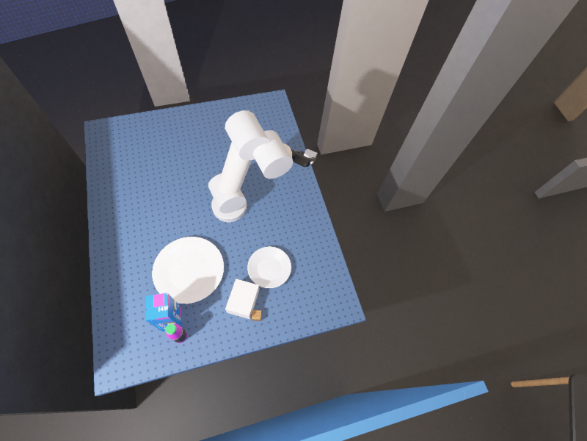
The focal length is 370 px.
Answer this for the image: the plate near (269, 267) closer to the camera than the bottle near (176, 333)?
(A) Yes (B) No
(B)
Depth reading at the box near (162, 311)?
(A) 548 cm (B) 186 cm (C) 320 cm (D) 109 cm
(D)
How far is pixel (32, 116) from where the picture was taken?
(A) 49 cm (B) 83 cm (C) 244 cm (D) 142 cm
(D)
Pixel (155, 95) farther than pixel (204, 273) by?
(A) 44 cm (B) 90 cm (C) 63 cm (D) 128 cm
(D)
Depth reading at pixel (480, 311)?
(A) 126 cm (B) 216 cm (C) 42 cm (D) 73 cm
(B)
Estimate the real-world distance between the plate near (269, 267) and the bottle near (176, 333).
(A) 19 cm (B) 4 cm (C) 40 cm (D) 9 cm
(C)
How far would I have to move to get from the box near (162, 311) to pixel (204, 273) in a straight line?
(A) 41 cm (B) 61 cm (C) 27 cm
(C)
